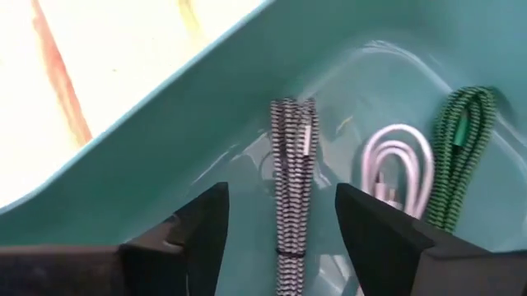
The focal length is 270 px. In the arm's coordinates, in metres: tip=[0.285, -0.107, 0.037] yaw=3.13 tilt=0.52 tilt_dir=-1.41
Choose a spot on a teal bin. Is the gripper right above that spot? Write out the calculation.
Teal bin: at (375, 56)
Where the gripper would land: (290, 195)
Error right in the image ≈ 0.054 m
Error up in the image ≈ 0.087 m
Image right, in the arm's axes = (cos(yaw), sin(yaw)) = (cos(3.13), sin(3.13)) = (-1.000, 0.012)
Image up, in the arm's axes = (-sin(yaw), cos(yaw)) = (-0.012, -1.000)
Move = error right · image right + error up · image up = 0.054 · (-1.000, 0.012) + 0.087 · (-0.012, -1.000) = (-0.055, -0.086) m
Target = tip + move = (0.285, -0.107) + (-0.055, -0.086) = (0.230, -0.193) m
Distance to move = √((-0.055)² + (-0.086)²) = 0.102 m
Lined up (within 0.02 m)? 0.102 ≥ 0.02, so no
